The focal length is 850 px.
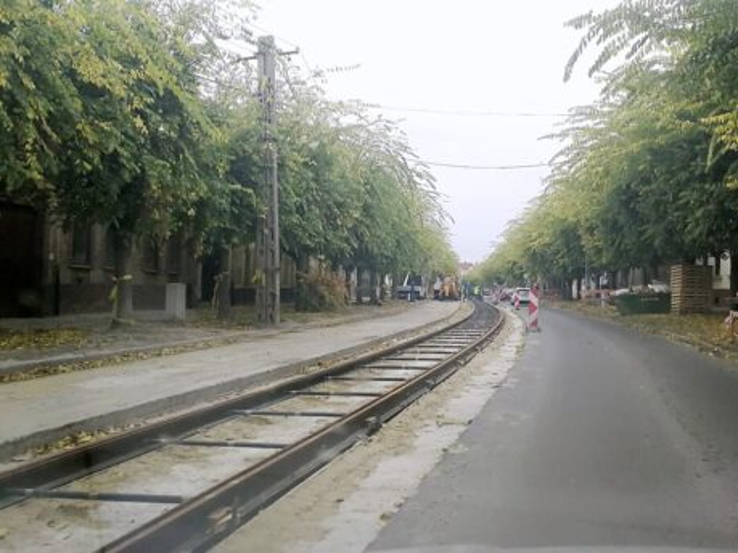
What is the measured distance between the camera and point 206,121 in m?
15.9

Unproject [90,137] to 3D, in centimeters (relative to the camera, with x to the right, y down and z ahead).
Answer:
(-392, -196, 1221)

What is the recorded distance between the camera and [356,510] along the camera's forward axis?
5.68 m

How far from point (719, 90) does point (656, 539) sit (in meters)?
7.45

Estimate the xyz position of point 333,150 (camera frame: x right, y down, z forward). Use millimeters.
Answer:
(-1086, -3896, 26364)

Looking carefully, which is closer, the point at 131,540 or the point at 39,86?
the point at 131,540

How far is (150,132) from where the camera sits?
52.6ft

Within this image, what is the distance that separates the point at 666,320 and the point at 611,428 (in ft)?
67.4

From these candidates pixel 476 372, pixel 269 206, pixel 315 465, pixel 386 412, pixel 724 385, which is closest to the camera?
pixel 315 465

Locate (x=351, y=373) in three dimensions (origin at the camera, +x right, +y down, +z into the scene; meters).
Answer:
(-0.29, 1.60, 14.03)

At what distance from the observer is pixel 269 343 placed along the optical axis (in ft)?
60.7

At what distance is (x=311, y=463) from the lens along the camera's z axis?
7219 millimetres

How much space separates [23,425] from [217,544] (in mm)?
3963

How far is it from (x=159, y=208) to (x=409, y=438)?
1042 cm

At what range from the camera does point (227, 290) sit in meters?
25.0

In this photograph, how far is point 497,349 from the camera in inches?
744

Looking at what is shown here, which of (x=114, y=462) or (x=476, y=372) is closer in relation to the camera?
(x=114, y=462)

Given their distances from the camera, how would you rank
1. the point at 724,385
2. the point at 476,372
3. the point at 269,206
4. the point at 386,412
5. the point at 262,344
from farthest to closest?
the point at 269,206 → the point at 262,344 → the point at 476,372 → the point at 724,385 → the point at 386,412

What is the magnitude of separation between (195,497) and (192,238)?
1673cm

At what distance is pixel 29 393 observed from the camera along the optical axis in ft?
34.1

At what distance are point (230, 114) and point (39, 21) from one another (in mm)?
10204

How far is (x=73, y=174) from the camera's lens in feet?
52.4

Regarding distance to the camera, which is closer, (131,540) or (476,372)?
(131,540)
